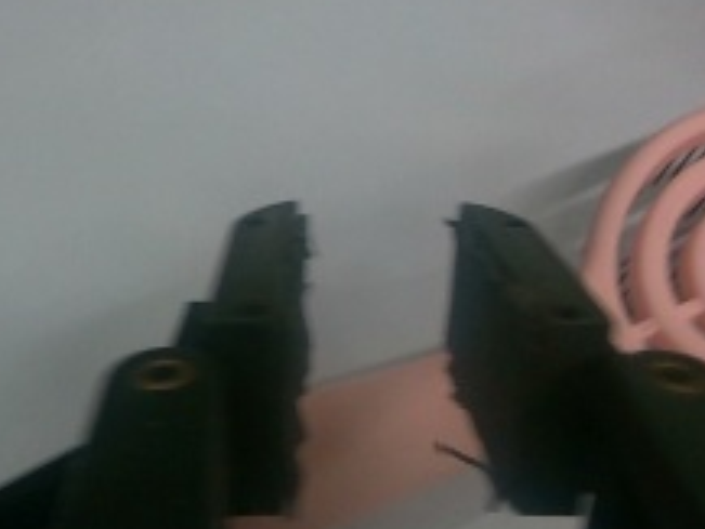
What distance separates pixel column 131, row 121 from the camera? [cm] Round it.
19 centimetres

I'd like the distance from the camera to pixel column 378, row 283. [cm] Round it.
17 centimetres

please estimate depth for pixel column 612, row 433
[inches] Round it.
3 inches

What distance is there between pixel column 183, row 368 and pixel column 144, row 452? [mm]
13 millimetres

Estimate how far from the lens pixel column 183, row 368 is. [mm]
73 millimetres

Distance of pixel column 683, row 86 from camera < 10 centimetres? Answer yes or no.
no

